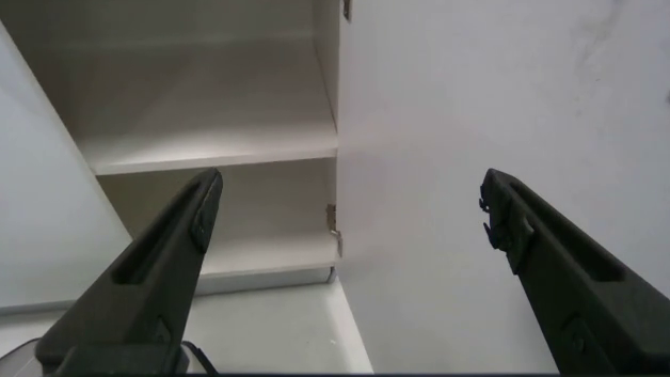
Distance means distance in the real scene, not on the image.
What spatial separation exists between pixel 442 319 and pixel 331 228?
0.41 meters

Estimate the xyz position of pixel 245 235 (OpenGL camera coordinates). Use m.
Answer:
(-0.189, -0.100, -0.734)

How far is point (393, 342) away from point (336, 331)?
1.039 ft

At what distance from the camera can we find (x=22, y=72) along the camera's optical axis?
374 millimetres

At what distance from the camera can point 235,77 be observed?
0.67 meters

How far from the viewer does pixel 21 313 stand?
0.75 m

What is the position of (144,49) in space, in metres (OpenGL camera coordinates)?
(-0.422, 0.307, -0.761)

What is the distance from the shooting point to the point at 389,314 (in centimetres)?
42.3

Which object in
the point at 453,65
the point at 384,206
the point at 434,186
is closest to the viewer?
the point at 453,65

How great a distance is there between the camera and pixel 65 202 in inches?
19.96

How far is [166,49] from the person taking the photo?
29.94 inches

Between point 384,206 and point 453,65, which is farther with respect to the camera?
point 384,206

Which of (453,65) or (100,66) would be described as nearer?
(453,65)

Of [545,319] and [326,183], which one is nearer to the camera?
[545,319]

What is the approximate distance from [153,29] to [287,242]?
0.57 meters

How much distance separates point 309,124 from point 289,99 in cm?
8.2

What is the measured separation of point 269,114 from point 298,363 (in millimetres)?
477

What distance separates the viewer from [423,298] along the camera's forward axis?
1.039 feet

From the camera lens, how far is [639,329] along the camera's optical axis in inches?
2.50

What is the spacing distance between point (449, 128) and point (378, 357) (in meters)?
0.41

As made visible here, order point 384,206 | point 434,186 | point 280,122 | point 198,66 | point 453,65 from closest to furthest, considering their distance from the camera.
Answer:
point 453,65 < point 434,186 < point 384,206 < point 280,122 < point 198,66

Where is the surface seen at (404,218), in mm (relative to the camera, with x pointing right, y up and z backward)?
(64, -28, -323)

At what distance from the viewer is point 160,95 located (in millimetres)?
627
